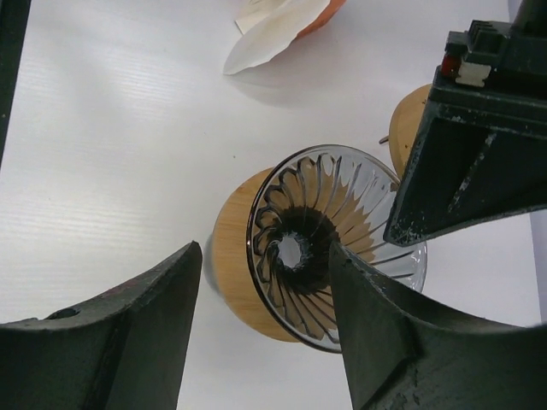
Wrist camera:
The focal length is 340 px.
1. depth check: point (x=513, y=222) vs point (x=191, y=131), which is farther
point (x=513, y=222)
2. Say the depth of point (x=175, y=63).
362 mm
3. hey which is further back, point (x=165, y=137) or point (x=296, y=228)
point (x=165, y=137)
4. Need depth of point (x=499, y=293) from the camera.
480 mm
